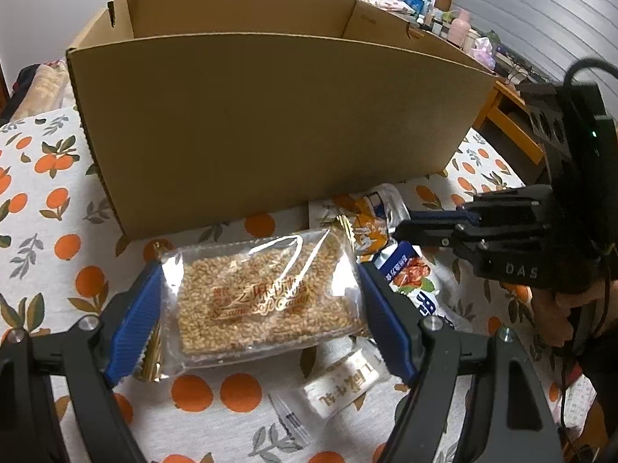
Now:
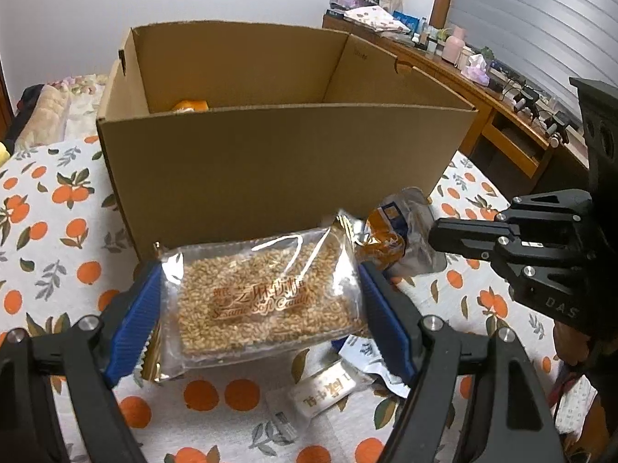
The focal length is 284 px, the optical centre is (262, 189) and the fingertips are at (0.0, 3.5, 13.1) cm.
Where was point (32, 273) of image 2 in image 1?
[9, 249]
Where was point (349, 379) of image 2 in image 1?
[371, 370]
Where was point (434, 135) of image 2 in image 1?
[454, 100]
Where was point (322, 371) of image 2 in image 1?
[340, 361]
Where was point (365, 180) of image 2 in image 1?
[380, 145]
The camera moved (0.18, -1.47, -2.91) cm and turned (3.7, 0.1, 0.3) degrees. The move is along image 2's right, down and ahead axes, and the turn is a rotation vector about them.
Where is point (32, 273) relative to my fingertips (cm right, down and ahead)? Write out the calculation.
Match in image 1: (9, 249)
Lens distortion: too large to triangulate
Estimated depth ≈ 16.5 cm
Right of the camera ≈ -18.5 cm
Down from the camera ≈ 6.8 cm
Offset = (right, down, depth) − fingertips = (-18.5, 6.8, 16.5) − (0.0, 3.5, 13.1) = (-18.5, 3.3, 3.4) cm
Is that point where the fingertips would close? no
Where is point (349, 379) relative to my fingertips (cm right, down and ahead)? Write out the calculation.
Match in image 1: (371, 370)
Lens distortion: too large to triangulate
Estimated depth ≈ 13.6 cm
Right of the camera ≈ 5.2 cm
Down from the camera ≈ 11.4 cm
Offset = (right, down, depth) − fingertips = (5.2, 11.4, 13.6) − (0.0, 3.5, 13.1) = (5.2, 7.9, 0.5) cm
Is that point where the fingertips would close? no
